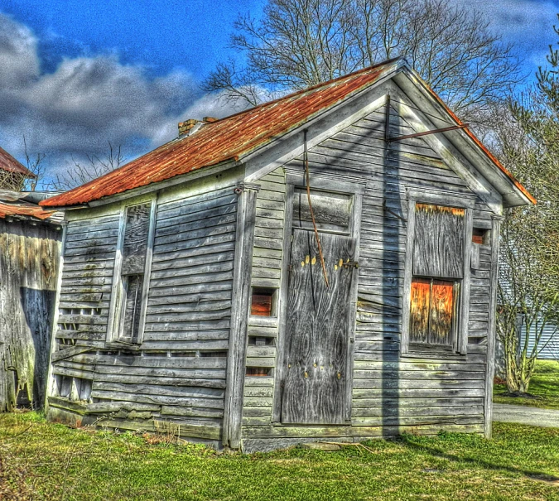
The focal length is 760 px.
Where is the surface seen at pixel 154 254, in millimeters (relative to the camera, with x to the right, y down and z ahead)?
(-1981, 66, 11969)

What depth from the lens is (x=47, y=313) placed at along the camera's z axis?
1505cm

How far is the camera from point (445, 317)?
39.3ft

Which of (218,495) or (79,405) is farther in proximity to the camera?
(79,405)

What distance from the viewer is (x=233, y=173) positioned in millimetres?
10461

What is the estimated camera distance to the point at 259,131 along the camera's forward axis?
11.3m

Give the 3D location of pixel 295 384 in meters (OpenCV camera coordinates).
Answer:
(0.22, 1.85, 10.42)

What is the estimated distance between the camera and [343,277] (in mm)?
10961

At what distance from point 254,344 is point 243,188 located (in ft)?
6.96

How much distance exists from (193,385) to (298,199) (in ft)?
9.85

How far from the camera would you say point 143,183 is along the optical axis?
1184cm

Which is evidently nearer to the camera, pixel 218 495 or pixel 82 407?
pixel 218 495

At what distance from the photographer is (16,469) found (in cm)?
795

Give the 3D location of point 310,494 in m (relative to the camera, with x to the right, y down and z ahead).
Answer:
(0.31, 2.47, 7.65)

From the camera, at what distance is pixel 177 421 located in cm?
1069

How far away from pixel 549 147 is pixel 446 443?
40.4 feet

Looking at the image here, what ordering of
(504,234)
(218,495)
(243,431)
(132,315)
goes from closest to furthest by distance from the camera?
(218,495)
(243,431)
(132,315)
(504,234)

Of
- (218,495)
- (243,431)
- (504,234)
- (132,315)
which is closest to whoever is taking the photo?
(218,495)

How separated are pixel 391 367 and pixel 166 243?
391cm

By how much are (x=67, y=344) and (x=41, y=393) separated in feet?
5.02

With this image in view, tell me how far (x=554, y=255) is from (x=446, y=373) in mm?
8581

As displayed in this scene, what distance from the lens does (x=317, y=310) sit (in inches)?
423
